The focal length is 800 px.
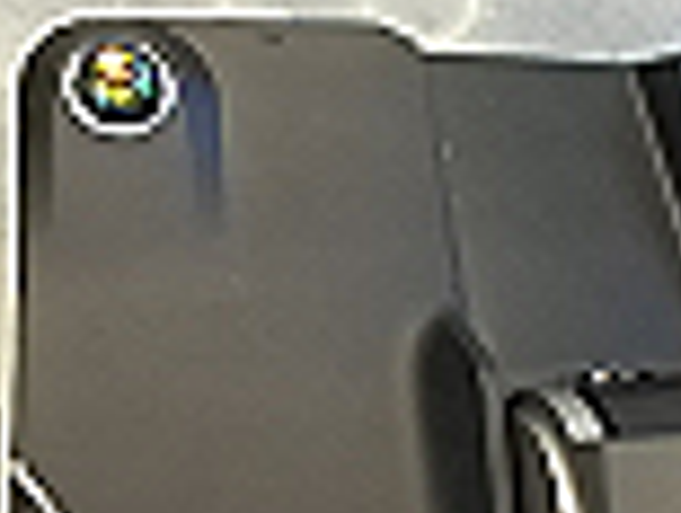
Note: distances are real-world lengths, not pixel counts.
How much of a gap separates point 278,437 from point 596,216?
0.262m

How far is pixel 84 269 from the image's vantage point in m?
0.435

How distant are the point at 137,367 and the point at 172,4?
19.10 inches

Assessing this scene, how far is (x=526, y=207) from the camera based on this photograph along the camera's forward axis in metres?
0.520

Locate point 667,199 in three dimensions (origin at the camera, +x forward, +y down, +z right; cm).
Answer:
(53.9, -4.2, 22.9)

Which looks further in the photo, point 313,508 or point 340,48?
point 340,48

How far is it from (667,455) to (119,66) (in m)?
0.335

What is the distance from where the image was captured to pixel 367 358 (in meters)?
0.429

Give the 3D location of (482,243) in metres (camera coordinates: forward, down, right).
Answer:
(0.502, -0.009, 0.090)

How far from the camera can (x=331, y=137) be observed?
476mm

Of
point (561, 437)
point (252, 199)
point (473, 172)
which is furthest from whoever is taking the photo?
point (473, 172)

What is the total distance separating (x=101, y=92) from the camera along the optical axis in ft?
1.481

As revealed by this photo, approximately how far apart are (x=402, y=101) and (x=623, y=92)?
0.197 meters

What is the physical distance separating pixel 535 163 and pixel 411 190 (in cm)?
11.7

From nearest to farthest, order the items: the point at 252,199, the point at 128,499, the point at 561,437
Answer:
1. the point at 561,437
2. the point at 128,499
3. the point at 252,199

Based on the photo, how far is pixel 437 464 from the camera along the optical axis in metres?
0.403

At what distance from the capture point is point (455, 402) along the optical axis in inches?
16.00

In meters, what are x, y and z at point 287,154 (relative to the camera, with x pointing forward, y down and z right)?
(0.469, -0.057, -0.027)

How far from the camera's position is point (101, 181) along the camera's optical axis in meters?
0.450

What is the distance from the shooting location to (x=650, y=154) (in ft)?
1.826

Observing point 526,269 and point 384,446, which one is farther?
point 526,269

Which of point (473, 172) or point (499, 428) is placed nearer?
point (499, 428)

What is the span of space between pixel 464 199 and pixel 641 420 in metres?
0.210
